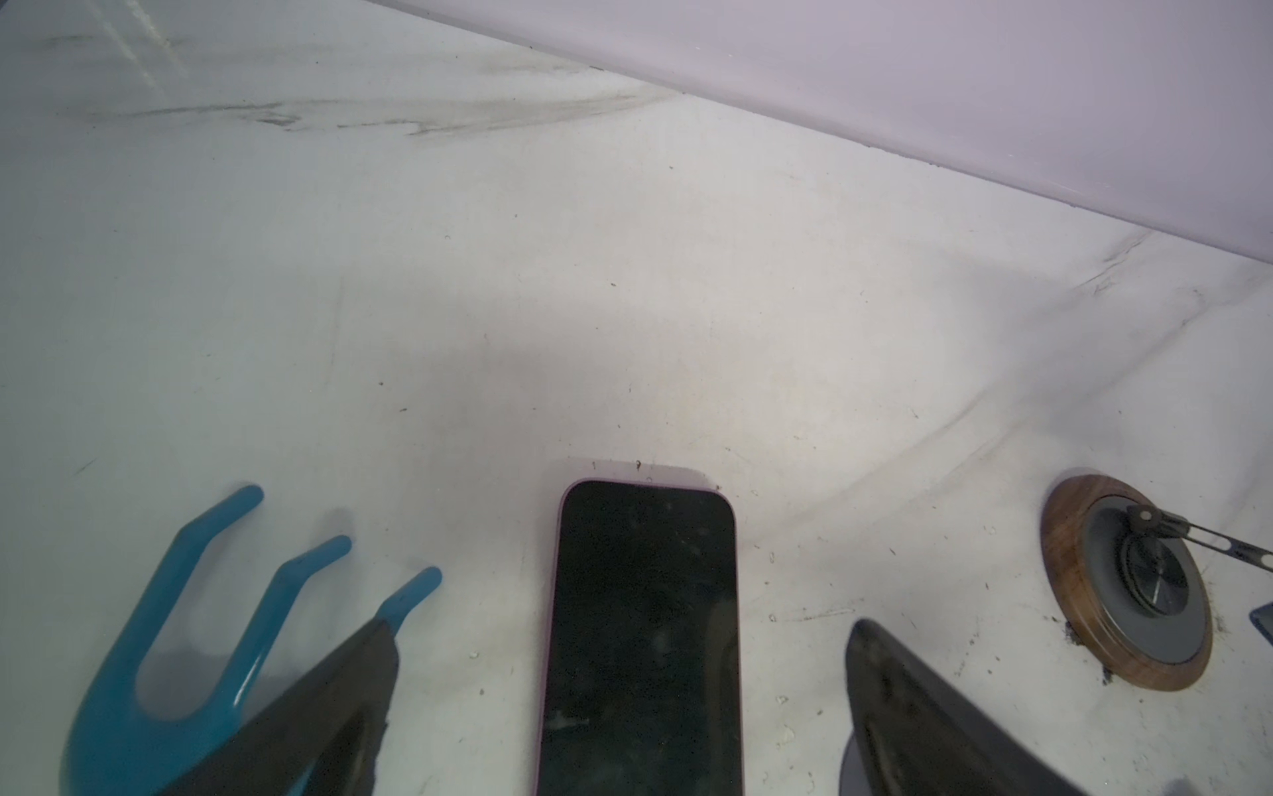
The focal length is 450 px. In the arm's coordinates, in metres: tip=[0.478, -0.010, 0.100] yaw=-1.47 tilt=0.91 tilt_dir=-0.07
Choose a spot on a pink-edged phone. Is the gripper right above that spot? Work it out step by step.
Pink-edged phone: at (640, 641)
Where the gripper would land: (584, 630)
Error right in the picture ≈ 0.021 m
Error up in the picture ≈ -0.003 m
Picture right, in the arm's axes = (cos(yaw), sin(yaw)) = (cos(-1.47), sin(-1.47)) = (0.101, -0.995)
Picture up, in the arm's axes = (-sin(yaw), cos(yaw)) = (0.995, 0.101)
Move = error right × picture right + error up × picture up = 0.021 × (0.101, -0.995) + (-0.003) × (0.995, 0.101) = (-0.001, -0.021) m
New position = tip + move = (0.478, -0.010) + (-0.001, -0.021) = (0.477, -0.031) m
Distance to move = √((-0.001)² + (-0.021)²) = 0.021 m
Lined up (within 0.02 m)? 0.021 ≥ 0.02, so no
